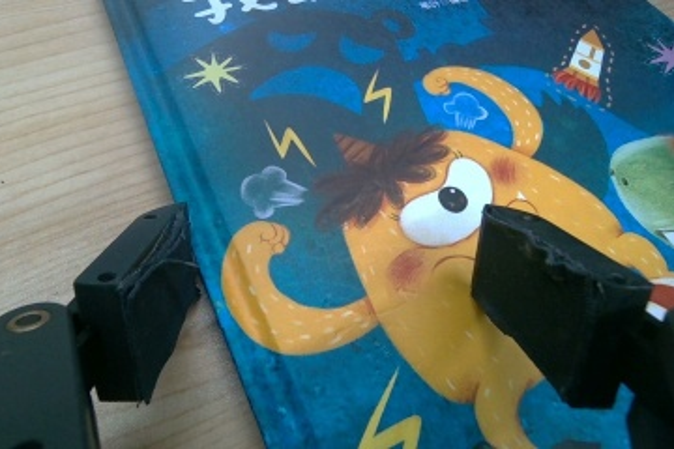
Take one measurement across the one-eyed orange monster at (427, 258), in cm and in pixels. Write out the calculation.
Real span ≈ 6.5 cm
Edges: (345, 172), (540, 378)
Span in pixels = √((540 − 345)² + (378 − 172)²) = 284 px
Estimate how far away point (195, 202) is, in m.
0.099
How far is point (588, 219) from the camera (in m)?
0.109
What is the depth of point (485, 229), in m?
0.085
